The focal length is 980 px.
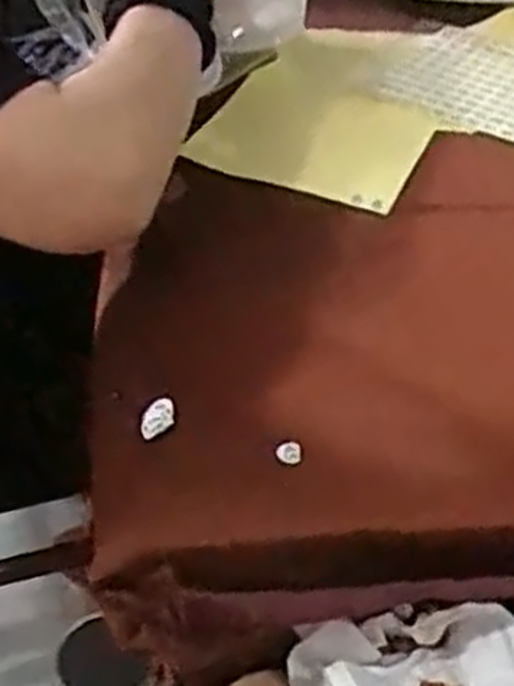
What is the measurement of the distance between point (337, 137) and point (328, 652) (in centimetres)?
41.0

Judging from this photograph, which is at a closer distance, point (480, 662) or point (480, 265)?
point (480, 662)

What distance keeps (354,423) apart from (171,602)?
0.137 metres

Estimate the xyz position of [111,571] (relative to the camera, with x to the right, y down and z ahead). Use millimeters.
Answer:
(-69, 108, 463)

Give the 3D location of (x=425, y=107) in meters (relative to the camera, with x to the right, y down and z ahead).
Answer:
(0.128, -0.179, 0.746)

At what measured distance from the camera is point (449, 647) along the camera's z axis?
533 mm

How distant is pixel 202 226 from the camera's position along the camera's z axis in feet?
2.077

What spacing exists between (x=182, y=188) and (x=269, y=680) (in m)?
0.325

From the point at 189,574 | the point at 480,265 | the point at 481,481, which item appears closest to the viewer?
the point at 189,574

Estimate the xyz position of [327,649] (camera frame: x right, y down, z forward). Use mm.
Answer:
(37, 162, 513)

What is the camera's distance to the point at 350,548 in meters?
0.468

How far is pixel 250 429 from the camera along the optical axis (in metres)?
0.501

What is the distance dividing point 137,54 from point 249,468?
266mm

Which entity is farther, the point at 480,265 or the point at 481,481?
the point at 480,265

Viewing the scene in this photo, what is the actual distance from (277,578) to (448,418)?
0.135 meters

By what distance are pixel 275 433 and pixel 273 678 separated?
134 mm

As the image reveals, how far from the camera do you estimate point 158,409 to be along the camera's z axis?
1.676ft

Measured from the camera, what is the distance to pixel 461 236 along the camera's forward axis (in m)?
0.609

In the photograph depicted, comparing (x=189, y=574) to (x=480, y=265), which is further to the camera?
(x=480, y=265)

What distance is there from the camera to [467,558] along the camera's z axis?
474 mm

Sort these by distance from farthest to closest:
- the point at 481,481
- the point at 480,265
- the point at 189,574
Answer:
1. the point at 480,265
2. the point at 481,481
3. the point at 189,574

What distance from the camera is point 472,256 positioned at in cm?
59.3

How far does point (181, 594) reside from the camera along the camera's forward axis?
44.2 cm
